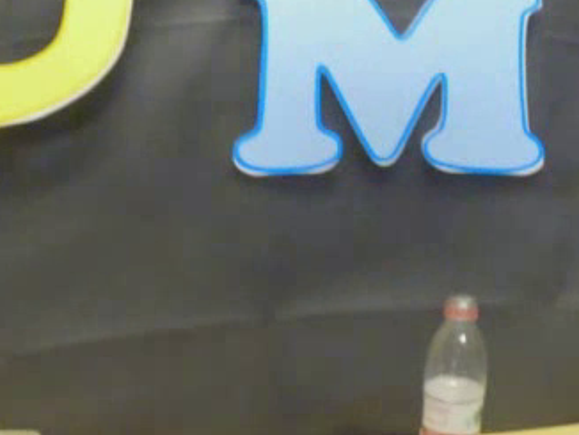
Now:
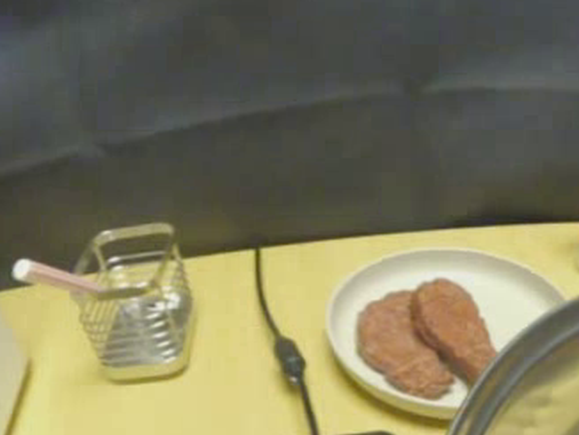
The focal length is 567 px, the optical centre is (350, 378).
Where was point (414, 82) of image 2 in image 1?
[266, 310]
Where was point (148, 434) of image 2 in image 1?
out of view
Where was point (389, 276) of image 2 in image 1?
out of view
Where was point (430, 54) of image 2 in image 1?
[280, 283]
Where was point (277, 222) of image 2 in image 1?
out of view
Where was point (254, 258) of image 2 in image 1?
out of view
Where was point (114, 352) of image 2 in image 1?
out of view
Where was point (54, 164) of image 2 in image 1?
out of view
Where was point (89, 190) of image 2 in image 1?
out of view
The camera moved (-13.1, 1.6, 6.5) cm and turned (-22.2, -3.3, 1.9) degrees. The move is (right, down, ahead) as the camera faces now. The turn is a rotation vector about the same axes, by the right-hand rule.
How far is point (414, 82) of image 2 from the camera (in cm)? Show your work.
Same point in image 1: (266, 310)
Lens distortion: too large to triangulate
Depth ≈ 49.1 cm
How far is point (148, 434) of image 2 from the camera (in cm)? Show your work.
Same point in image 1: out of view, so can't triangulate
Depth ≈ 41.7 cm
